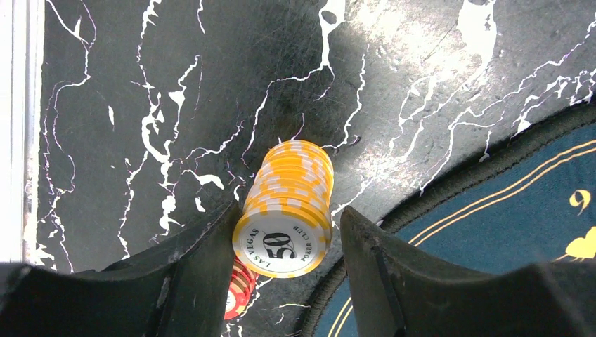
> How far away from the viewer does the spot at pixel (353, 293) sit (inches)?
approximately 4.6 in
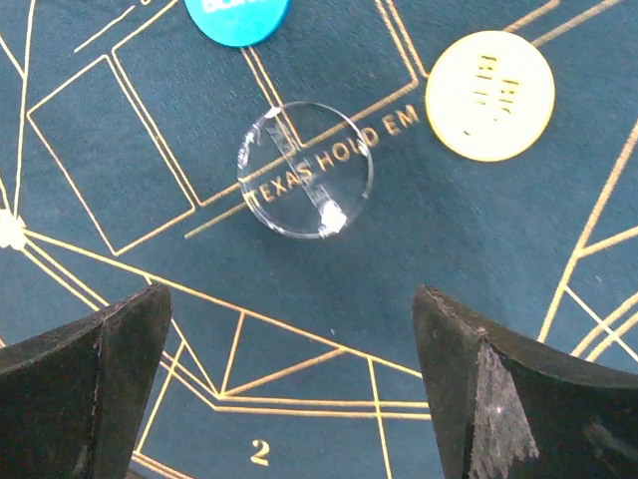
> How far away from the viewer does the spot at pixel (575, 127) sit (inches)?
approximately 7.2 in
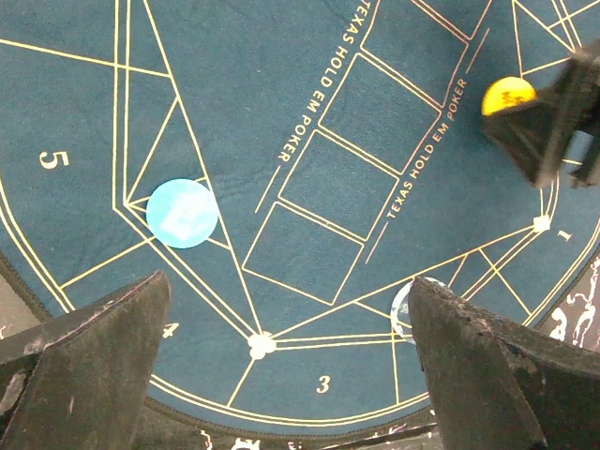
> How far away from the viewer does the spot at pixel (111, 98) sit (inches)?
approximately 10.5 in
